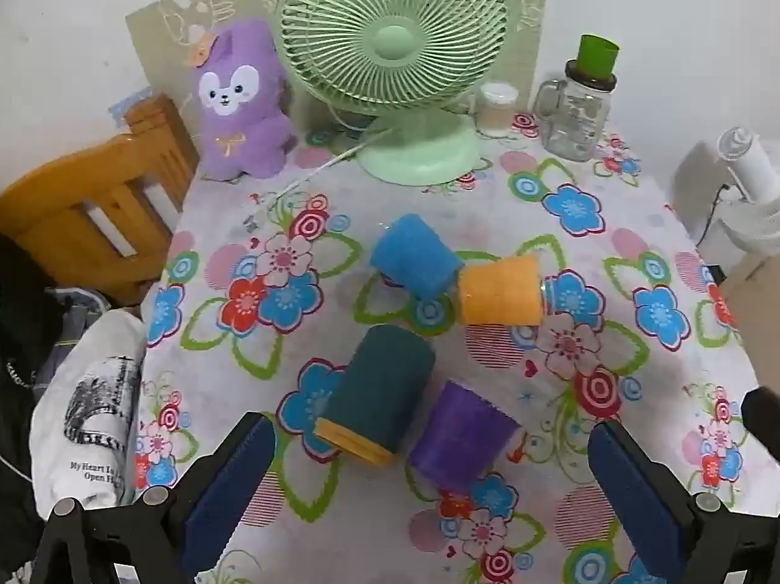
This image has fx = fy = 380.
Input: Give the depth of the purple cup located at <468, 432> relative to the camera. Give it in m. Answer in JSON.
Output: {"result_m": 0.260}
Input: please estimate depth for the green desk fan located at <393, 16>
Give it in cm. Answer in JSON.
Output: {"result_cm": 24.2}
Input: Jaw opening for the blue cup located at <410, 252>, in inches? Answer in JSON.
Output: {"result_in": 3.1}
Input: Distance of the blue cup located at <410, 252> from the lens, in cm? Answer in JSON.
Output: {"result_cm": 34.6}
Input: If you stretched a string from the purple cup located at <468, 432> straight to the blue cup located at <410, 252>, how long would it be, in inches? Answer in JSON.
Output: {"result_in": 6.7}
